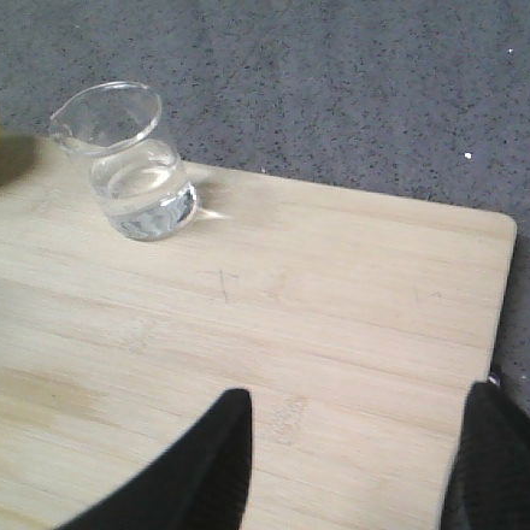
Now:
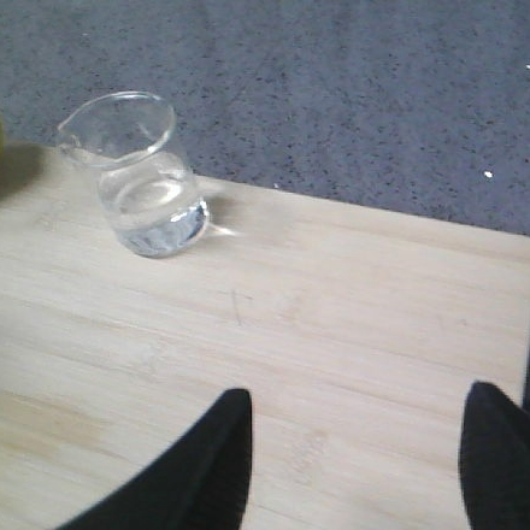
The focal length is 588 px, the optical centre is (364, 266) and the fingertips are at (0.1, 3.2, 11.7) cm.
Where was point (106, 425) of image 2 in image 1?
[100, 396]
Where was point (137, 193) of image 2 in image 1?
[127, 179]
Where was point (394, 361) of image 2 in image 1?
[372, 332]
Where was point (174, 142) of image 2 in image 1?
[162, 130]
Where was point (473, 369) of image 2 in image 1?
[445, 337]
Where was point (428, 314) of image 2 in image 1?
[405, 288]
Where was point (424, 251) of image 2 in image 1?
[403, 229]
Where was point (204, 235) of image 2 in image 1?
[193, 218]
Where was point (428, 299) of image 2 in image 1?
[405, 274]
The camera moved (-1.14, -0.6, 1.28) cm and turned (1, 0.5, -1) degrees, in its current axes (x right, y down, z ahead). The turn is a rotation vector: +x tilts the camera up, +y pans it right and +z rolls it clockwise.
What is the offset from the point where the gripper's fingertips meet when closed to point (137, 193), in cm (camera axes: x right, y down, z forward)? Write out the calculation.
Match in image 1: (127, 179)
Lens distortion: small, but the parallax is too slight for a reliable depth
Depth ≈ 25.3 cm
Right of the camera = (x − centre x) × depth ÷ focal length = (137 − 364) × 25.3 ÷ 588 = -9.8 cm
Down from the camera = (y − centre y) × depth ÷ focal length = (193 − 266) × 25.3 ÷ 588 = -3.1 cm
From the fingertips = (right, down, depth) − fingertips = (-9.8, -3.1, 25.3) − (0.1, 3.2, 11.7) = (-9.9, -6.3, 13.6) cm
If I closed now, would that point be between the fingertips? no
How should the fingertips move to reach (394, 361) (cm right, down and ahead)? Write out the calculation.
Match in image 1: (372, 332)
Lens distortion: small
Corrected for the turn = (372, 332) rotated by (-1, -0.5, 1) degrees = (366, 342)
Disparity in x = 366 − 394 = -28 px
Pixels from centre = 366 − 364 = 2 px
Depth = (focal length × move right − pixels from centre × move ahead) ÷ disparity = (588 × (-1.14) − 2 × 1.28) ÷ (-28) = (-670.32 − 2.56) ÷ (-28) = -672.88 ÷ (-28) = 24.0 cm
Right of the camera = (x − centre x) × depth ÷ focal length = (394 − 364) × 24.0 ÷ 588 = 1.2 cm
Down from the camera = (y − centre y) × depth ÷ focal length = (361 − 266) × 24.0 ÷ 588 = 3.9 cm
From the fingertips = (right, down, depth) − fingertips = (1.2, 3.9, 24.0) − (0.1, 3.2, 11.7) = (1.1, 0.7, 12.3) cm
If I closed now, would that point be between the fingertips? no
